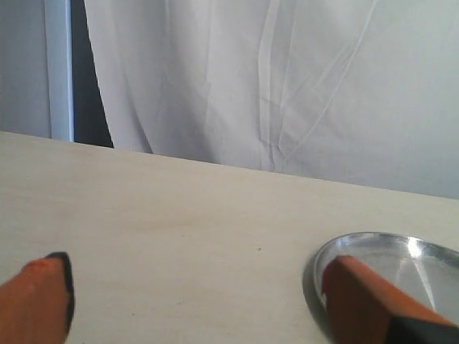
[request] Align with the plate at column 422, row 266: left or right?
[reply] right
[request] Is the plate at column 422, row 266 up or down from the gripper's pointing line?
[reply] down
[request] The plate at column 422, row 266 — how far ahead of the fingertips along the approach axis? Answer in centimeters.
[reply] 30.1
